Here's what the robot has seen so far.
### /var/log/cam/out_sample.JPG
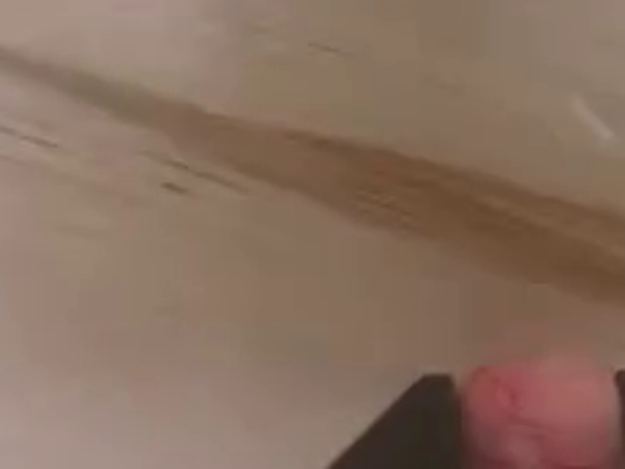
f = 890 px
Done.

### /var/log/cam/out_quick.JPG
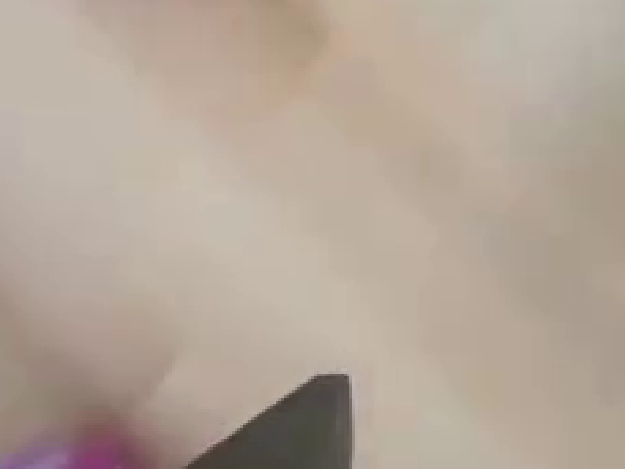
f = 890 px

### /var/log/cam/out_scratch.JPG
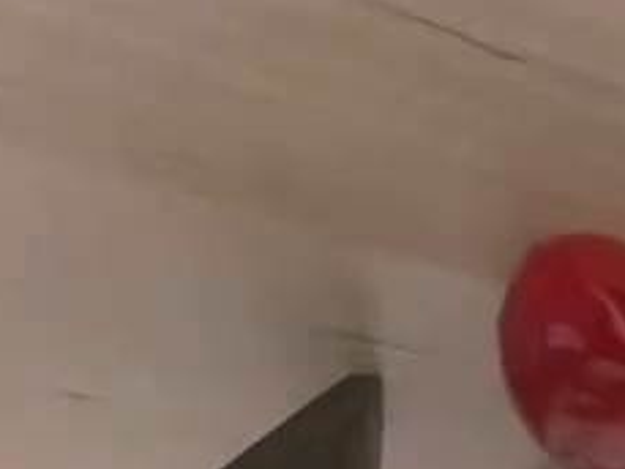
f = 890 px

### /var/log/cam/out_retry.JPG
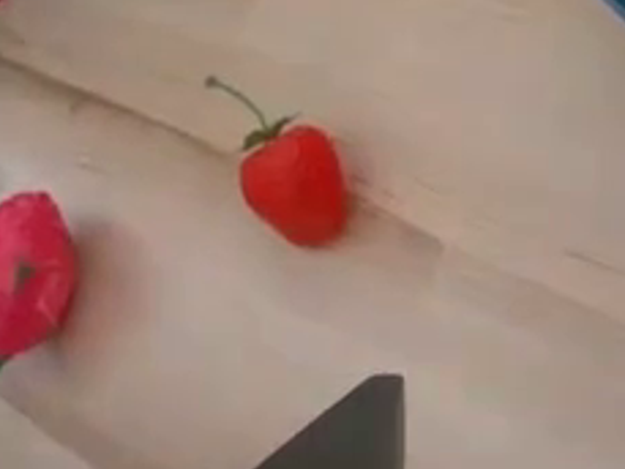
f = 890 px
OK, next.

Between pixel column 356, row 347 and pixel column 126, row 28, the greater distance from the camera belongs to pixel column 126, row 28.
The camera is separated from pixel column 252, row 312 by 35.0cm.
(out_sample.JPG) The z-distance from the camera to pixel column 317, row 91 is 10.6cm.
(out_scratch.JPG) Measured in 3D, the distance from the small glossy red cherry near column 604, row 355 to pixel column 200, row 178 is 4.5cm.
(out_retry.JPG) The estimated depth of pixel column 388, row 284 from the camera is 32.1cm.
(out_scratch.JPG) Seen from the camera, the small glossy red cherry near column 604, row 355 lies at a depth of 8.6cm.
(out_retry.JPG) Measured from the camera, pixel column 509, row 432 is 28.1cm away.
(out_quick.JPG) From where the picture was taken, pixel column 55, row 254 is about 25.4cm away.
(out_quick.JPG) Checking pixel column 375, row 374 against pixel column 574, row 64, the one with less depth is pixel column 574, row 64.
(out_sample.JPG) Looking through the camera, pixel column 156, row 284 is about 11.4cm away.
